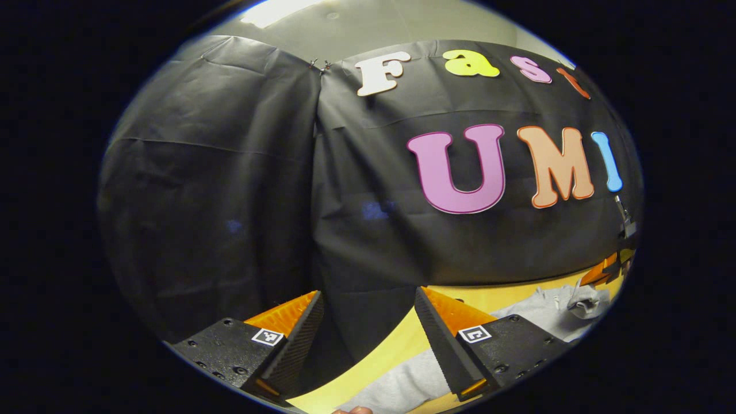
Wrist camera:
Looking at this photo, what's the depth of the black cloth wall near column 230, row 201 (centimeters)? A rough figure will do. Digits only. 38
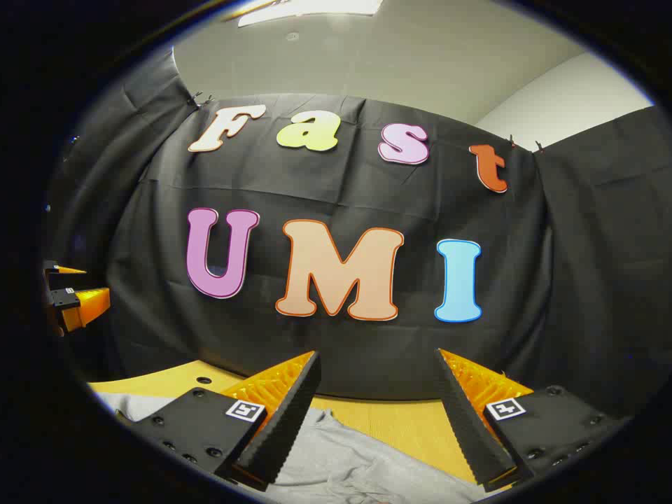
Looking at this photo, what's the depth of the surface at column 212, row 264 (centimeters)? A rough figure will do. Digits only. 67
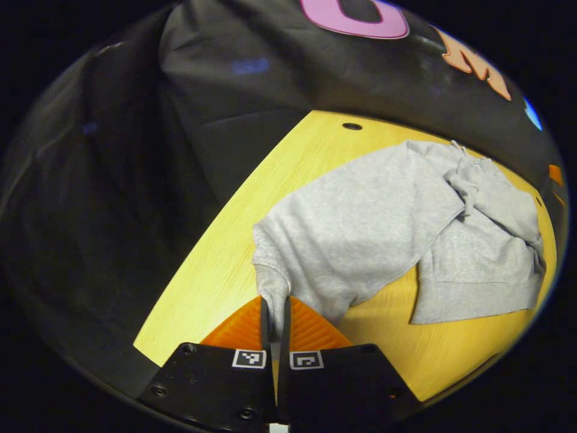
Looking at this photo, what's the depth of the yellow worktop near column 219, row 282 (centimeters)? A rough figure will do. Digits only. 18
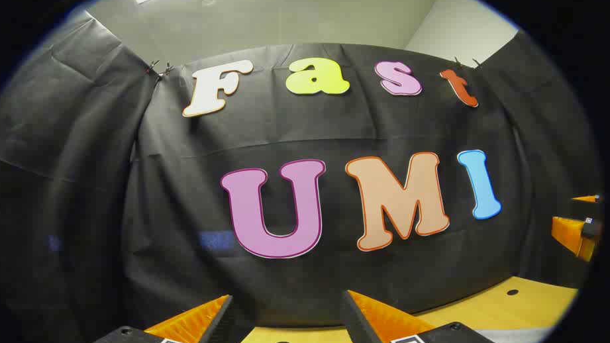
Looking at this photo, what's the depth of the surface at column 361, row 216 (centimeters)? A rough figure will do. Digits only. 60
